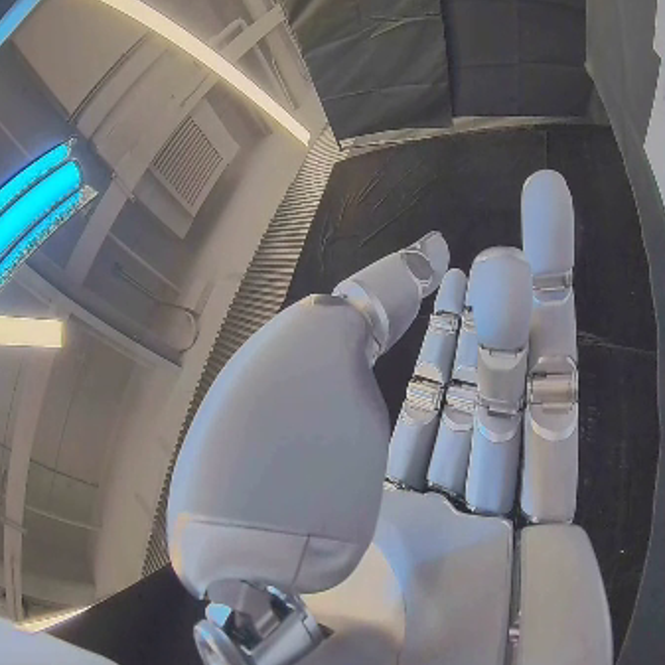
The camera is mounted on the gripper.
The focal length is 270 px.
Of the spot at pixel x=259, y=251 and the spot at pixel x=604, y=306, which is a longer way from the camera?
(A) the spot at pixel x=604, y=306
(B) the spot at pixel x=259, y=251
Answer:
(B)
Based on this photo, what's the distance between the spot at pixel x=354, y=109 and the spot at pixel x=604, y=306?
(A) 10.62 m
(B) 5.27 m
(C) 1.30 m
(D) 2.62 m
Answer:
(C)
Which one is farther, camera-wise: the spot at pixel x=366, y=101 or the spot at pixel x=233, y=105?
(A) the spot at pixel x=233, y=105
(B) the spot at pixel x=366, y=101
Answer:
(A)
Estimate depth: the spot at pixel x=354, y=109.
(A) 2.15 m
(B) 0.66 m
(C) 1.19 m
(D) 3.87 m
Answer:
(C)
